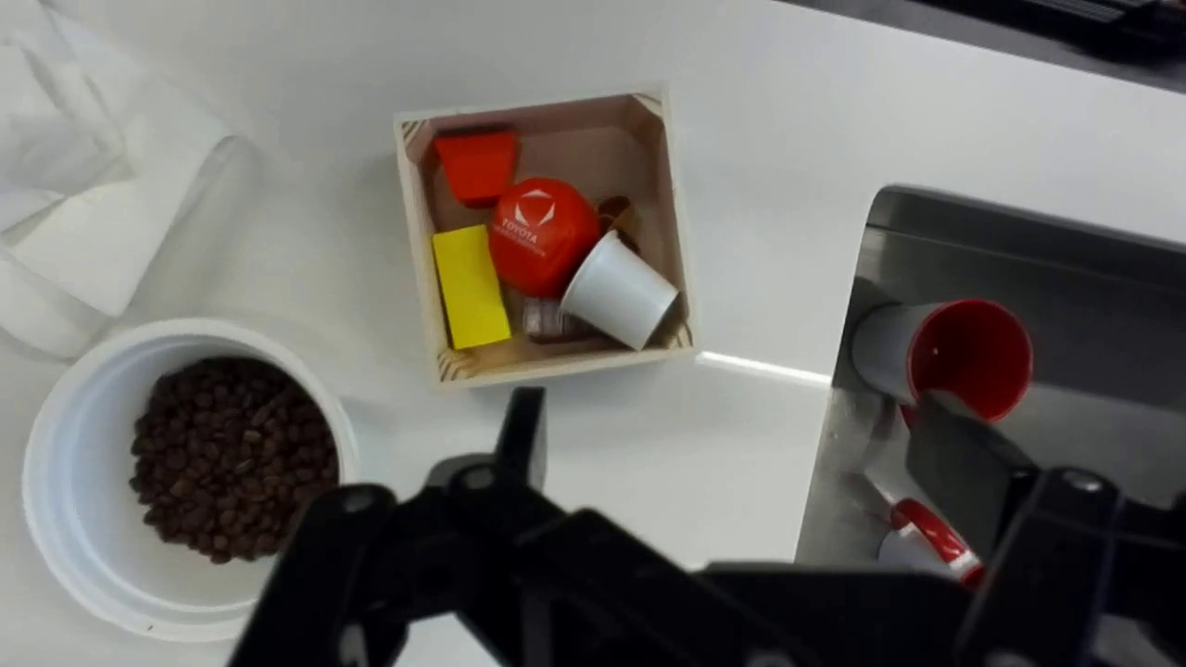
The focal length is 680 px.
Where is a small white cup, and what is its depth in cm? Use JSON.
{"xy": [619, 295], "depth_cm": 32.9}
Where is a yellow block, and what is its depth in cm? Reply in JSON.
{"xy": [475, 311], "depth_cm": 35.2}
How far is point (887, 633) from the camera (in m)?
0.084
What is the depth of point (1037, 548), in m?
0.091
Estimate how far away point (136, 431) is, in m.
0.364
